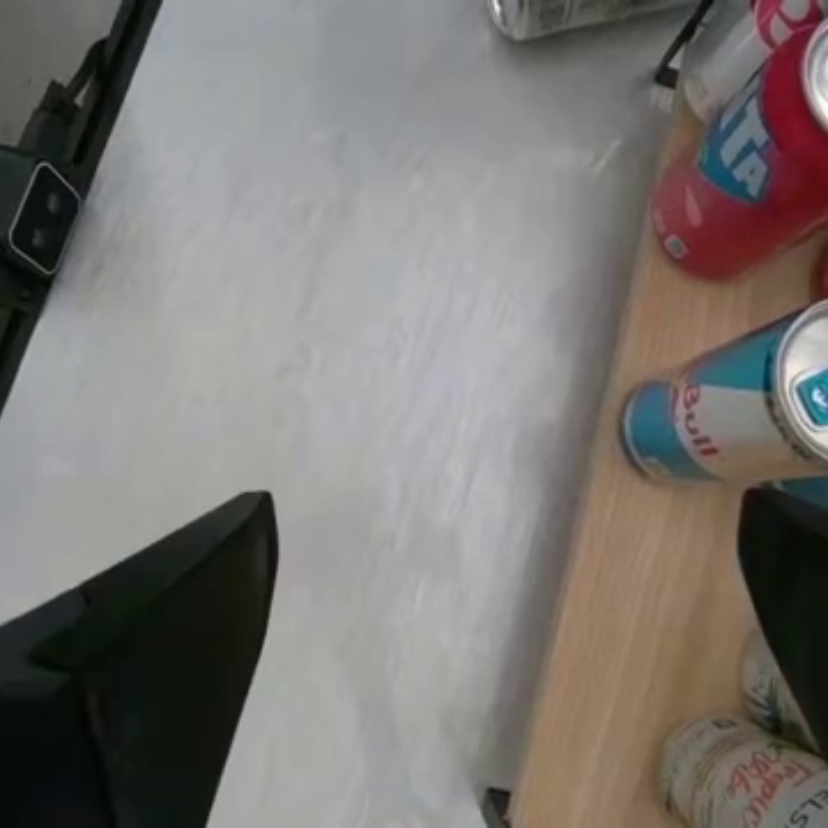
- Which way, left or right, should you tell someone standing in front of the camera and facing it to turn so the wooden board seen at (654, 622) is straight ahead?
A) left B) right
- A
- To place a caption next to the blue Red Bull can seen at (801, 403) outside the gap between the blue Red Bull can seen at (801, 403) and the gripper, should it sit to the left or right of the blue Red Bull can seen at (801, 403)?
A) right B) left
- A
